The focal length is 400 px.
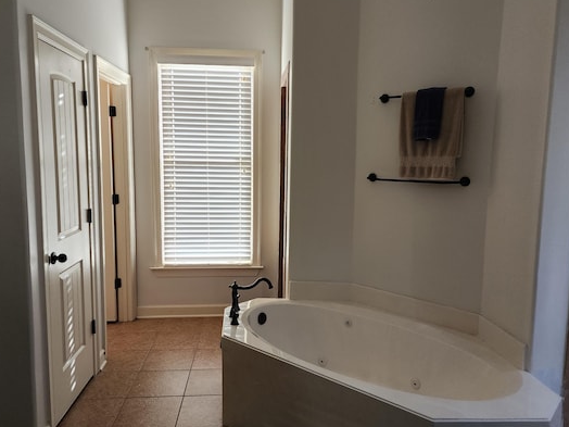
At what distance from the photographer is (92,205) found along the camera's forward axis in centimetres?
266

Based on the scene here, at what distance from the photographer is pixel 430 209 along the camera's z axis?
238 centimetres

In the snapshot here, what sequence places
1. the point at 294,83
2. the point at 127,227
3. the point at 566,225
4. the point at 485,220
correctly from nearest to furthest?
the point at 566,225, the point at 485,220, the point at 294,83, the point at 127,227

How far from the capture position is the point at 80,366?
255 centimetres

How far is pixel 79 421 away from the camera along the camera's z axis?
7.59ft

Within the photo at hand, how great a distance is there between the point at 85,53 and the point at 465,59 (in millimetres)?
2266

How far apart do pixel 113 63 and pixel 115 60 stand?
85 millimetres

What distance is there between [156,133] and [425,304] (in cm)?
259

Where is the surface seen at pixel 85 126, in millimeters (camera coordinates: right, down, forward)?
(-1258, -550, 2502)

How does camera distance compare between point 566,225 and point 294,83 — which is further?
point 294,83

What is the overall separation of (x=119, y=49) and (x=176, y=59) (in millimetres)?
475

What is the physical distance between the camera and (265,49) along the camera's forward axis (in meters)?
3.53

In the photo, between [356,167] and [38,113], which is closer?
[38,113]

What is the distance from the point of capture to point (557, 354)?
1866 mm

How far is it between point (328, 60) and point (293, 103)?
1.17 ft

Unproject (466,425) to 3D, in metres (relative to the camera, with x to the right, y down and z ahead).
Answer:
(0.68, 0.79, 1.53)

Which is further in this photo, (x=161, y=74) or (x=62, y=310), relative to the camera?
(x=161, y=74)

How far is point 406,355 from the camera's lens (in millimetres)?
2353

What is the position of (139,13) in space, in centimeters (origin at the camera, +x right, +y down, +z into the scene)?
(-125, -173, 341)

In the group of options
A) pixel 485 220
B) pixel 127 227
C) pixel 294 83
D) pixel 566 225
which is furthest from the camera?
pixel 127 227

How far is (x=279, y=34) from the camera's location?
138 inches

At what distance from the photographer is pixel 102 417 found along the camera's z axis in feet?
7.73

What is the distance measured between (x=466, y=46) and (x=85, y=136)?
2.31 metres
